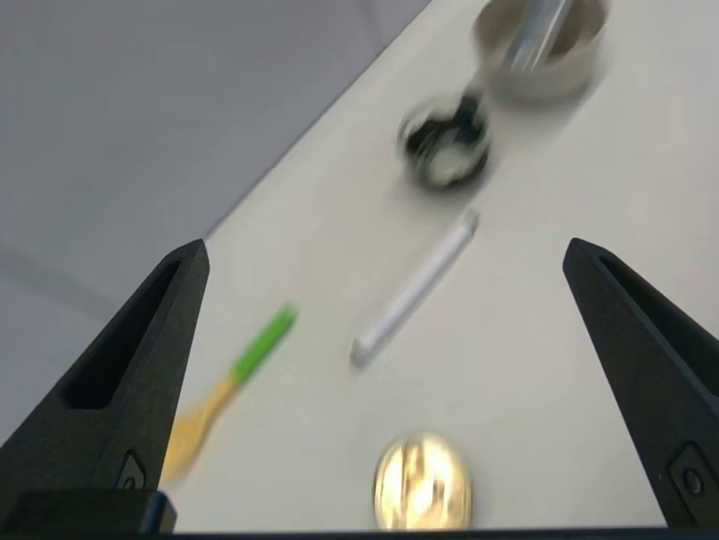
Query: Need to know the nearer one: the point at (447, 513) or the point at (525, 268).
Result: the point at (447, 513)
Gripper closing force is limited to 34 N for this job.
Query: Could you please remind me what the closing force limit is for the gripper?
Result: The gripper's closing force is limited to 34 N.
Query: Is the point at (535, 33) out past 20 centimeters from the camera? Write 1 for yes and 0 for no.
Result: 1
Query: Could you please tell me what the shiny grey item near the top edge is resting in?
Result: A beige, bowl-like container
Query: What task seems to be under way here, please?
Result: The open gripper seems to be moving over the table, perhaps to pick up one of the items, though the exact task isn't clear.
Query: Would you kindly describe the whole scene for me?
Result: Two dark gripper fingers reach in from either side over a white surface, with a grey area beyond its edge. On the surface are a yellow utensil with a green end, a slim white rod, a shiny gold round object, a round dark and silvery object, and a beige container holding something shiny. The picture is somewhat blurry.
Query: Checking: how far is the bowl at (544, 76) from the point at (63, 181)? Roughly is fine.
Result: 43 centimeters
